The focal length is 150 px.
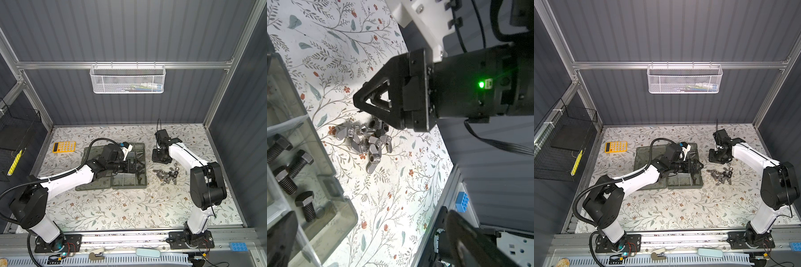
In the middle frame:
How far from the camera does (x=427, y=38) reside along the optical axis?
0.472 feet

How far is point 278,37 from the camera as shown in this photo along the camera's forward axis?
0.657ft

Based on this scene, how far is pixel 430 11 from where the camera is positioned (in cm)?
15.0

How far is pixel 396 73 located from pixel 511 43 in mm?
88

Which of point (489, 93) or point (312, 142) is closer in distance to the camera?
point (489, 93)

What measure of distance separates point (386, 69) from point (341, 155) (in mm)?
167

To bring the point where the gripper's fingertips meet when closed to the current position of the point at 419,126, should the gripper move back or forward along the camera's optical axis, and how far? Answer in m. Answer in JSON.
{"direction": "forward", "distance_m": 0.047}

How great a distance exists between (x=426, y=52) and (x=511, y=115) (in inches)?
3.38

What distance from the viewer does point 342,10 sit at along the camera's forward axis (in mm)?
324

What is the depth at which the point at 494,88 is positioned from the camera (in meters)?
0.134

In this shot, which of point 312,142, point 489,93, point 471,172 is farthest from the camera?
point 471,172

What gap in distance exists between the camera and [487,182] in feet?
2.108

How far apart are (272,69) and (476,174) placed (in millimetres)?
695

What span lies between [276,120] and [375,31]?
35.4cm

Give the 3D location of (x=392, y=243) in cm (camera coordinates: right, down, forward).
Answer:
(-1.8, 20.7, 30.3)

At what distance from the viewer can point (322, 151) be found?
0.178 metres

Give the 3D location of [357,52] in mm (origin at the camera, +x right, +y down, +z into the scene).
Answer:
(-102, -178, 337)

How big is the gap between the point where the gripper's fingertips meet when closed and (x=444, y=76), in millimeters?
126

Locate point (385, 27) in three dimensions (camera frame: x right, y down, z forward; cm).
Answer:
(-5.0, -29.9, 45.5)

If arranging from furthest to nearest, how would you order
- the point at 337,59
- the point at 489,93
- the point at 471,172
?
1. the point at 471,172
2. the point at 337,59
3. the point at 489,93

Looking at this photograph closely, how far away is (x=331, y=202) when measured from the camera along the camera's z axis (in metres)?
0.215

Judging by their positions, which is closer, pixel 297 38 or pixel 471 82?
pixel 471 82

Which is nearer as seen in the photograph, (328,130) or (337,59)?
(328,130)

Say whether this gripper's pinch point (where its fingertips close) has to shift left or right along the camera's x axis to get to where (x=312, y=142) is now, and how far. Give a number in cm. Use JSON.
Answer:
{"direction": "left", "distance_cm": 10.1}

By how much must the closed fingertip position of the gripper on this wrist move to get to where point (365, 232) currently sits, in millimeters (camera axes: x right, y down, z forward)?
(-44, 113, 165)

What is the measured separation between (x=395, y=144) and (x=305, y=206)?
0.779 ft

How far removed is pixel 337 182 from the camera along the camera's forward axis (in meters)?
0.189
